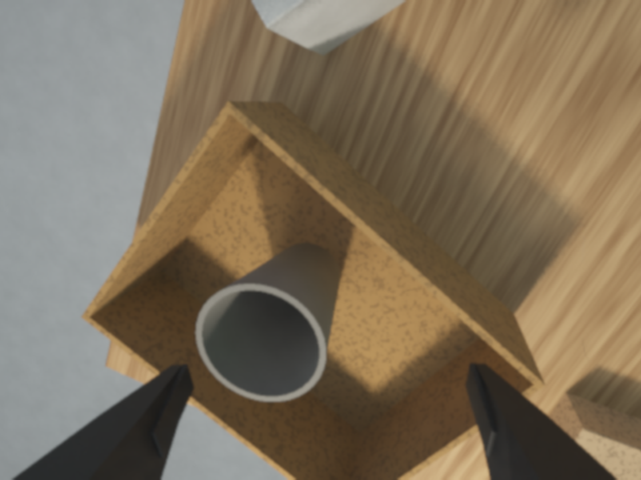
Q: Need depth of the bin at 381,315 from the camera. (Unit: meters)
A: 0.270 m
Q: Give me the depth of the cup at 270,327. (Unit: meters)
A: 0.248 m
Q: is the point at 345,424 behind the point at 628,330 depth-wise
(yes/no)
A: Yes
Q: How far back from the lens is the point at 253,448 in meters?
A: 0.244 m
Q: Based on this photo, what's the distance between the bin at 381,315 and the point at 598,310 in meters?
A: 0.138 m
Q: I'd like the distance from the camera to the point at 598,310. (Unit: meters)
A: 0.236 m
